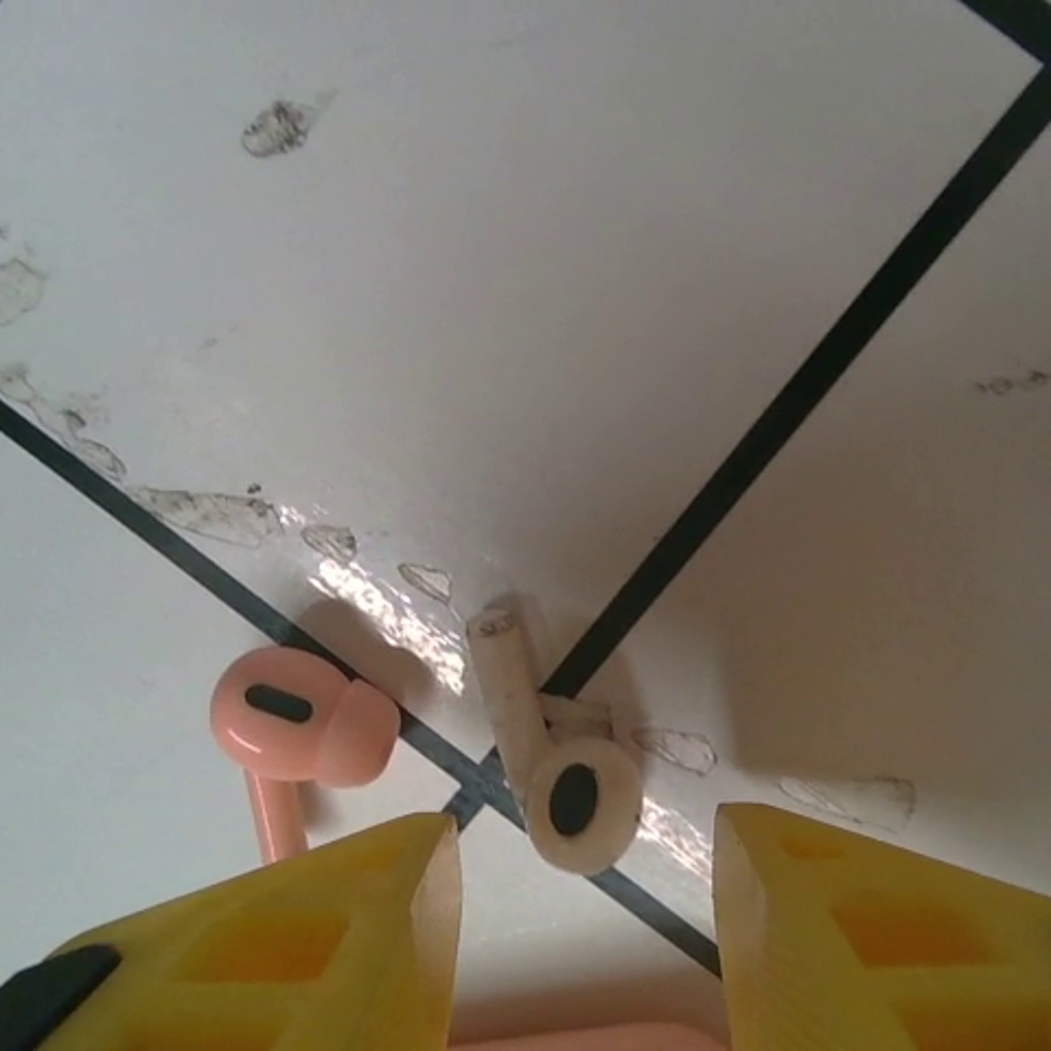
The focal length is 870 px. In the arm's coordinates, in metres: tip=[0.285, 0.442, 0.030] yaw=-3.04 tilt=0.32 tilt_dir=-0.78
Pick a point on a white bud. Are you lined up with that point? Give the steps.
White bud: pixel (561, 780)
Spot straight below the gripper: (585, 847)
Offset right in the picture ≈ -0.002 m
Offset up in the picture ≈ 0.006 m
Picture right, in the arm's axes = (cos(yaw), sin(yaw)) = (cos(-3.04), sin(-3.04)) = (-0.995, -0.101)
Picture up, in the arm's axes = (-sin(yaw), cos(yaw)) = (0.101, -0.995)
Move = offset right × picture right + offset up × picture up = -0.002 × (-0.995, -0.101) + 0.006 × (0.101, -0.995) = (0.003, -0.006) m
Goal = tip + move = (0.285, 0.442) + (0.003, -0.006) = (0.288, 0.436) m
Distance to move = √(0.003² + (-0.006)²) = 0.007 m
Lined up (within 0.02 m)? 0.007 < 0.02, so yes
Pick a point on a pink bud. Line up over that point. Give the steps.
Pink bud: pixel (303, 728)
Spot straight below the gripper: (585, 847)
Offset right in the picture ≈ -0.033 m
Offset up in the picture ≈ 0.010 m
Picture right, in the arm's axes = (cos(yaw), sin(yaw)) = (cos(-3.04), sin(-3.04)) = (-0.995, -0.101)
Picture up, in the arm's axes = (-sin(yaw), cos(yaw)) = (0.101, -0.995)
Move = offset right × picture right + offset up × picture up = -0.033 × (-0.995, -0.101) + 0.010 × (0.101, -0.995) = (0.034, -0.007) m
Goal = tip + move = (0.285, 0.442) + (0.034, -0.007) = (0.319, 0.435) m
Distance to move = √(0.034² + (-0.007)²) = 0.035 m
Lined up before the move (within 0.02 m)? 0.035 ≥ 0.02, so no
